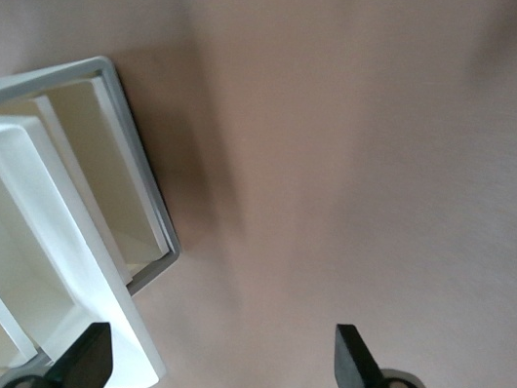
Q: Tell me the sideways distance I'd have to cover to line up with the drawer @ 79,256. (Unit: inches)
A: 6.5 inches to the left
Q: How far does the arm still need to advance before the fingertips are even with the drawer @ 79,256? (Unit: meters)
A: 0.229 meters
